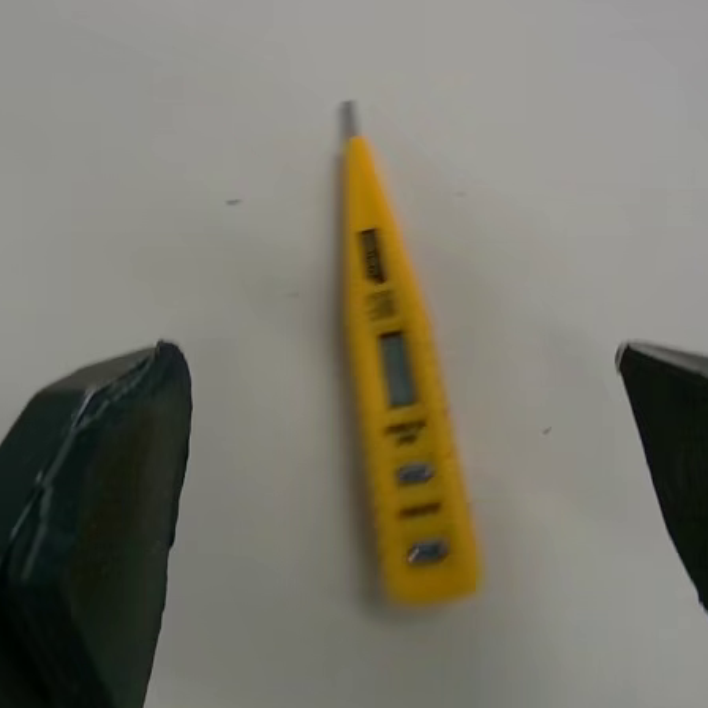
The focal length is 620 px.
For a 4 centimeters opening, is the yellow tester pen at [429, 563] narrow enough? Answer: yes
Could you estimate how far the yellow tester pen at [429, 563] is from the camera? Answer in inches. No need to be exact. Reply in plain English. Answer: The depth of the yellow tester pen at [429, 563] is 4 inches.
